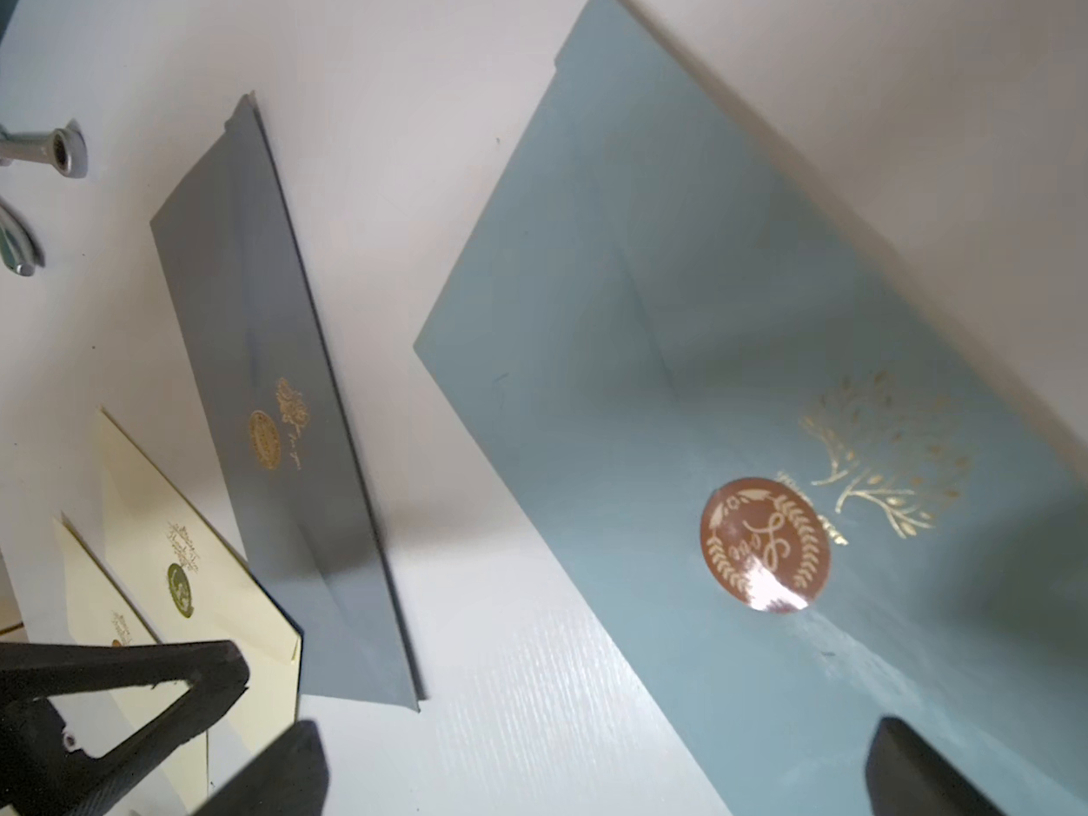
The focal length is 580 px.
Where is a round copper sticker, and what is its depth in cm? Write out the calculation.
Location: (764, 542)
Opposite edges: (766, 479), (766, 610)
Span in the image = 610 - 479 = 131 px
Actual span ≈ 3.0 cm
Distance = focal length × actual span / span in the image = 580 × 3.0 / 131 = 13.3 cm
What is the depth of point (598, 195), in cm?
14.3
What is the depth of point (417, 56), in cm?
16.5
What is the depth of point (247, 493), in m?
0.263
